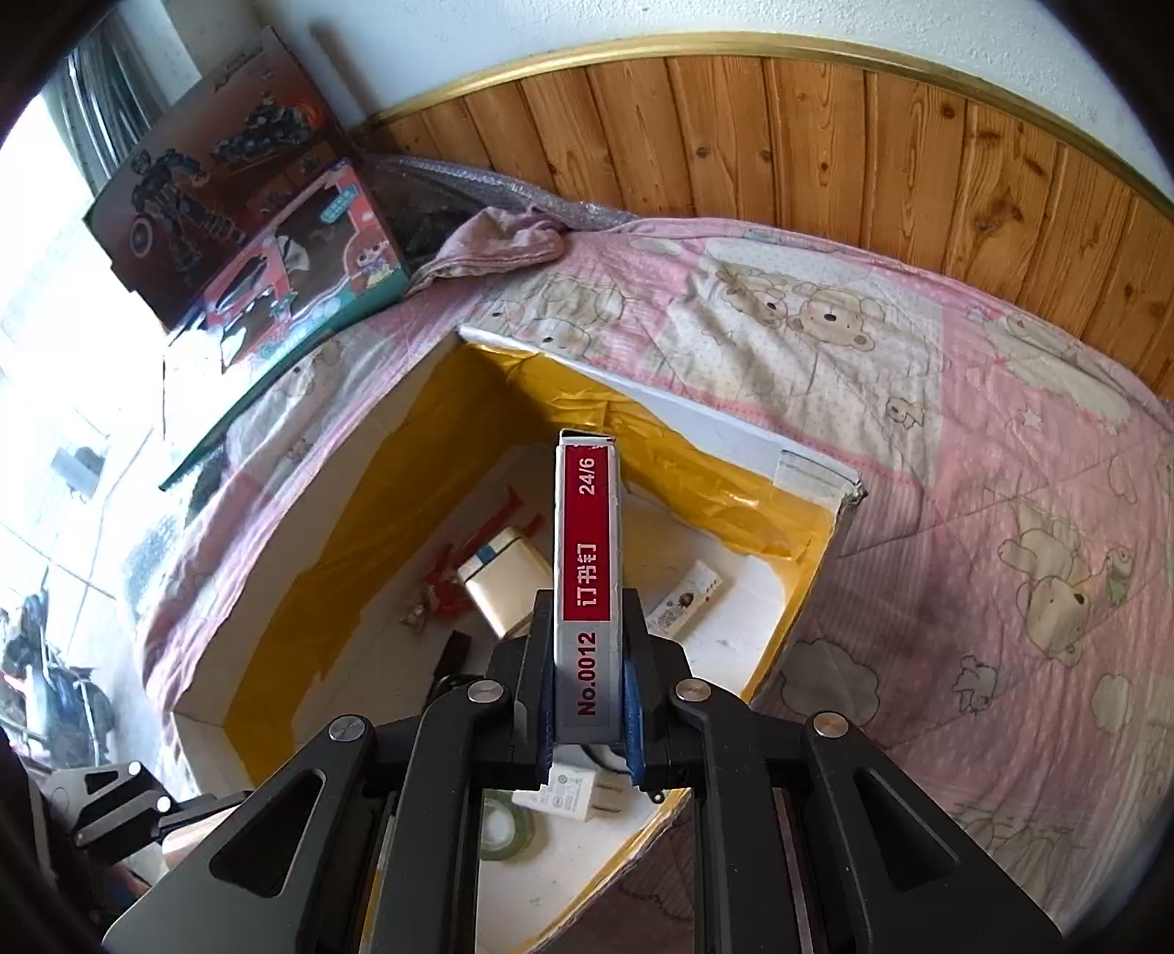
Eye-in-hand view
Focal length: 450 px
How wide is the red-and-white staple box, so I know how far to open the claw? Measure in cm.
Just about 1.5 centimetres.
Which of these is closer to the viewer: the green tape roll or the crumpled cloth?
The green tape roll is nearer.
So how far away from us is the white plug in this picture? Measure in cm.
It's 19.3 centimetres away.
